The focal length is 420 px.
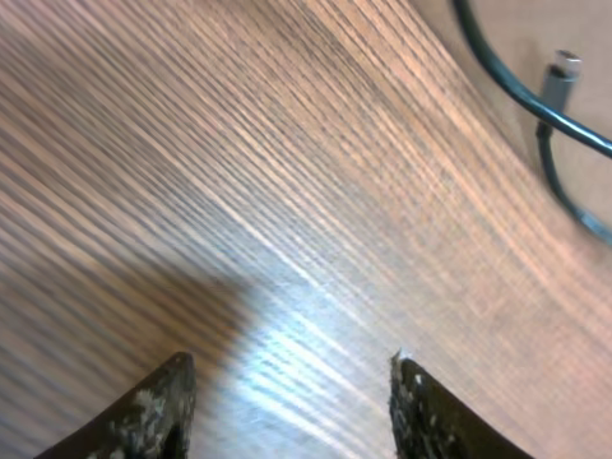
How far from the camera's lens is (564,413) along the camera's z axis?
0.204 metres

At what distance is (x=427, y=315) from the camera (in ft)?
0.569

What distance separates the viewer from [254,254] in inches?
5.66

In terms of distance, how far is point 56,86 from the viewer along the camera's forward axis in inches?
4.81

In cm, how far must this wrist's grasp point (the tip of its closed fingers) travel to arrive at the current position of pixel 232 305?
5.0

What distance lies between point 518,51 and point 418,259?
4.84 inches

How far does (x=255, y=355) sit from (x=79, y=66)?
108 mm

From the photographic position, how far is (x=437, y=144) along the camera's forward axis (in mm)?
184

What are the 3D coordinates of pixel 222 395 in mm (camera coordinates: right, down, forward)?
(-27, 55, 135)

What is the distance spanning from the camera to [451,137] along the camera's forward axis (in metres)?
0.188

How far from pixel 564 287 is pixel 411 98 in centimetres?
12.6

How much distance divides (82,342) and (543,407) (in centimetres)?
20.3

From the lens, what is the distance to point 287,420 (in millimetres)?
144

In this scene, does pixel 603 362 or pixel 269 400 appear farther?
pixel 603 362

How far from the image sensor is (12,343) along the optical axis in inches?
4.40

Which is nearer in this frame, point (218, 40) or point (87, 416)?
point (87, 416)

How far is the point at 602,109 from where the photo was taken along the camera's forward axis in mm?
233

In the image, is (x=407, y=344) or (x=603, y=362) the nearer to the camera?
(x=407, y=344)

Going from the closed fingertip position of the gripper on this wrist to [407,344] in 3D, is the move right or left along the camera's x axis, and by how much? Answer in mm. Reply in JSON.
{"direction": "right", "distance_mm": 43}

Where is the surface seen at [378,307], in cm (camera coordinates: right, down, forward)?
(2.8, 3.1, 16.3)

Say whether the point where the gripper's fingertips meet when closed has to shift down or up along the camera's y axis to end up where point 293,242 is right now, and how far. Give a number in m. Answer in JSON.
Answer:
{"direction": "up", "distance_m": 0.029}

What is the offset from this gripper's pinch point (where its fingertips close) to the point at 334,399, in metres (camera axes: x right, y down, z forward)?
(0.013, 0.029, 0.057)

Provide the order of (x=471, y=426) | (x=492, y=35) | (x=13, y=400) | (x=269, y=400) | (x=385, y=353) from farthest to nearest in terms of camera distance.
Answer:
1. (x=492, y=35)
2. (x=385, y=353)
3. (x=269, y=400)
4. (x=13, y=400)
5. (x=471, y=426)

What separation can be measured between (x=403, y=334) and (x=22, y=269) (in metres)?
0.134

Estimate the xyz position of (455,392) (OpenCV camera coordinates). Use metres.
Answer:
(0.064, 0.069, 0.177)

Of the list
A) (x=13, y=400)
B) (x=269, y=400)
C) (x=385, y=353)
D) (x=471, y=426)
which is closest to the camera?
(x=471, y=426)

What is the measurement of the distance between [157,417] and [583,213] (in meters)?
0.235
